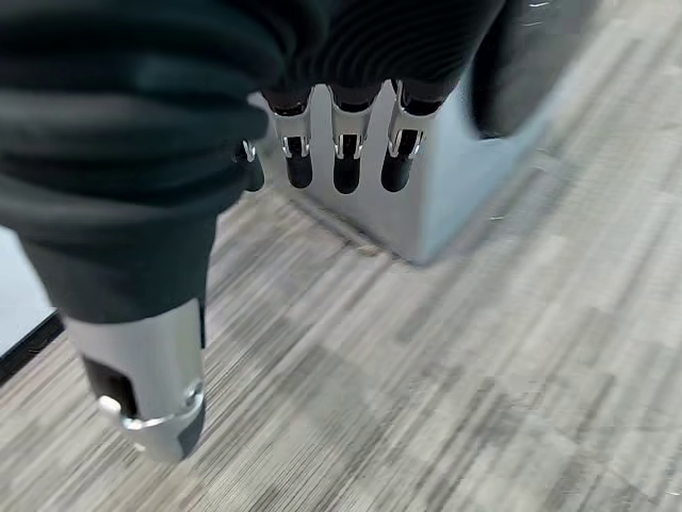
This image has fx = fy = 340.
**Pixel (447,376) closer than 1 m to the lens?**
yes

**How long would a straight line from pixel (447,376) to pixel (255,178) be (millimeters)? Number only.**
507

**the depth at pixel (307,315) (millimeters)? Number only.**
699

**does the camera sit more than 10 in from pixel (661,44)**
yes

